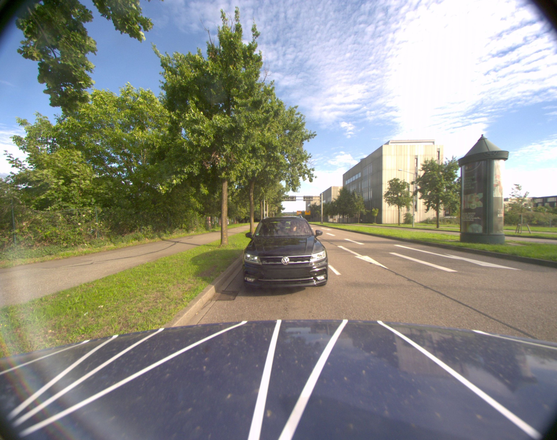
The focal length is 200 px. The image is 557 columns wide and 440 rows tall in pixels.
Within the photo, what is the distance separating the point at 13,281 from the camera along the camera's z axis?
4.71 meters

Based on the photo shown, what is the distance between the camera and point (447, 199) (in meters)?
26.1

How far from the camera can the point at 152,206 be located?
49.3 ft

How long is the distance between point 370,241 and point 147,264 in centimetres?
1251

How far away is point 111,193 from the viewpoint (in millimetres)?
11996

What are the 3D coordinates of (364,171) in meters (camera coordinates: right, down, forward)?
(30.96, -18.49, 71.59)

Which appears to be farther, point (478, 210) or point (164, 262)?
point (478, 210)

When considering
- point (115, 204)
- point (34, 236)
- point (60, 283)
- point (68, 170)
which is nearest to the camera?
point (60, 283)

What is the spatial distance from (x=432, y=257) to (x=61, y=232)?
15.1 metres

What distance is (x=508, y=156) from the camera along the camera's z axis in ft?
29.8

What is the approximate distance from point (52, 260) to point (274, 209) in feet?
183

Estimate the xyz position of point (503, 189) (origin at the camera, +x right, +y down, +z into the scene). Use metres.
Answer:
(10.54, -1.53, 9.19)

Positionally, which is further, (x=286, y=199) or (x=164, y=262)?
(x=286, y=199)

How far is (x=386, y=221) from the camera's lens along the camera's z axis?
58.1 metres

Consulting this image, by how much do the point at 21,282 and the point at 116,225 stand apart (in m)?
5.80

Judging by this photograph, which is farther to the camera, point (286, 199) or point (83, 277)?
point (286, 199)

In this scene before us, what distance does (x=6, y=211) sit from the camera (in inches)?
231

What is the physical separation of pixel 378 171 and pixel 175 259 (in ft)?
217

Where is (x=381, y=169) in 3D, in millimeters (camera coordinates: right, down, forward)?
(30700, -15906, 59206)

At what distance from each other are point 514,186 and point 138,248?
31750 mm

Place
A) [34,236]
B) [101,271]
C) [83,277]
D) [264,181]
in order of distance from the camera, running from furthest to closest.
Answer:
[264,181], [34,236], [101,271], [83,277]

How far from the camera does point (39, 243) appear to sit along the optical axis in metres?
6.67

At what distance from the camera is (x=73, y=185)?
967 cm
